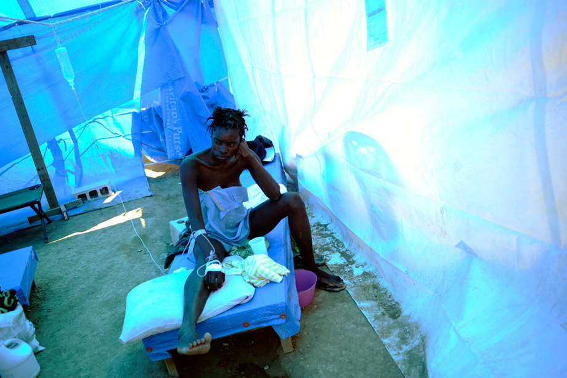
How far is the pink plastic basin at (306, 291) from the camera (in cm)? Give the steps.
Opposite edges: (300, 269), (303, 308)
True span ≈ 25.8 cm
Apparent span = sqrt((303 - 300)^2 + (308 - 269)^2) = 39 px
Focal length ≈ 400 px
Depth = focal length * true span / apparent span = 400 * 25.8 / 39 = 264.6 cm
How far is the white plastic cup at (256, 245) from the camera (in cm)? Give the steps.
Opposite edges: (248, 244), (267, 244)
True span ≈ 12.0 cm
Apparent span = 267 - 248 = 19 px
Depth = focal length * true span / apparent span = 400 * 12.0 / 19 = 252.6 cm
